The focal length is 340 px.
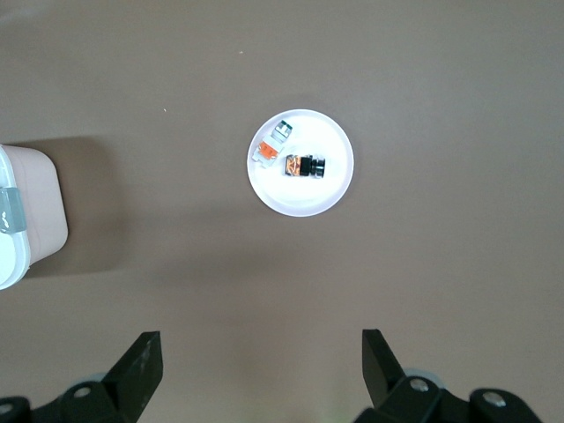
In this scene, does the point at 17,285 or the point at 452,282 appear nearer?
the point at 452,282

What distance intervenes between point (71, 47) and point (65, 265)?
0.40 m

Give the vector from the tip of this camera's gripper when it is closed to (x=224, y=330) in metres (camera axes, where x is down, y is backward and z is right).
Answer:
(0.169, -0.499, -0.106)

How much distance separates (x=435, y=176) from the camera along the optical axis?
599 mm

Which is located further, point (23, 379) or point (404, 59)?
point (23, 379)

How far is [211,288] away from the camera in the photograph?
0.65 meters

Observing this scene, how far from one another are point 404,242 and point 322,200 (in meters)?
0.17

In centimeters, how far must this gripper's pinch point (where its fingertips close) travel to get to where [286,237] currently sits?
46.6

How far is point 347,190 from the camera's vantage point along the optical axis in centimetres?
61.1

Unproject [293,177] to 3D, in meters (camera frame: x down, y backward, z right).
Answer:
(-0.063, -0.607, 0.016)

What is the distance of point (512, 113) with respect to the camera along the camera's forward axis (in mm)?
576

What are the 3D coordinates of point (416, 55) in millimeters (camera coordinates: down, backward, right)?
(-266, -570, 223)

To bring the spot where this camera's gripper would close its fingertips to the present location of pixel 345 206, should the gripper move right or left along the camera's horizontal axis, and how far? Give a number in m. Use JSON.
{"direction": "right", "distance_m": 0.122}

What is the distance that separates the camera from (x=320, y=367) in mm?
666

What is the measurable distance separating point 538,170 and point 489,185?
0.278ft

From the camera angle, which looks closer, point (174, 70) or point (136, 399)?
point (136, 399)

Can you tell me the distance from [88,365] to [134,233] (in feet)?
0.98

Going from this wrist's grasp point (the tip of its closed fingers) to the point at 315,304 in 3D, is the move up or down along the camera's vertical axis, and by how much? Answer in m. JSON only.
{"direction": "down", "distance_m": 0.114}

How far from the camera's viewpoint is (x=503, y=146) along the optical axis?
58.5 centimetres

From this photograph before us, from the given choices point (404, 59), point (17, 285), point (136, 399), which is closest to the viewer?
point (136, 399)

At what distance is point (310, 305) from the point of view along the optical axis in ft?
2.12

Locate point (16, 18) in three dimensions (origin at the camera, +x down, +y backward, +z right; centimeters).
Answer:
(-33.8, -59.1, -46.6)

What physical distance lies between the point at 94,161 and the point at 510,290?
80.3 cm

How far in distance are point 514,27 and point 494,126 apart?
0.16m

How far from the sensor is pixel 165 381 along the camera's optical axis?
687mm

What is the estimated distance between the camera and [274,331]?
0.66 meters

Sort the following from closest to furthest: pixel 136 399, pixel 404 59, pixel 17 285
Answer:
pixel 136 399
pixel 404 59
pixel 17 285
